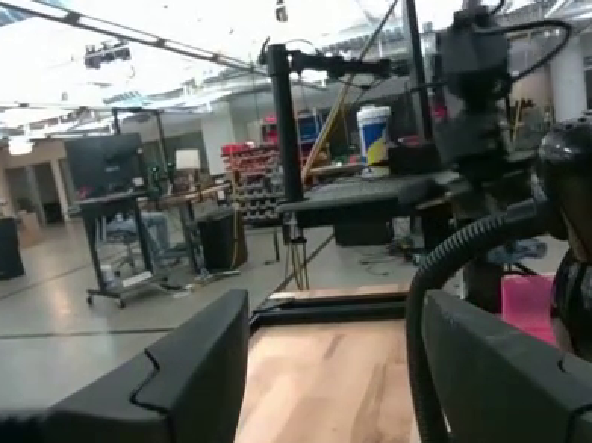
If I'm looking through this camera, how far away is point (43, 91) (m)? Digits only. Answer: 4.93
Distance from point (141, 20) to point (556, 389) (m)? Digits only. Answer: 5.18
From the camera's point of view, is point (18, 76) more than 2 m away? Answer: Yep
If you stretched a string from point (43, 91) straight to point (373, 318), how long would it be (m)? Digits only. Answer: 5.14
From this vantage point, how far off is point (141, 20) (m)? Digits only. Answer: 4.63
Quick one: point (373, 318) nearer the lens than point (46, 173)? Answer: Yep
Find the depth of point (180, 272). Use m. Digits only. Answer: 3.81
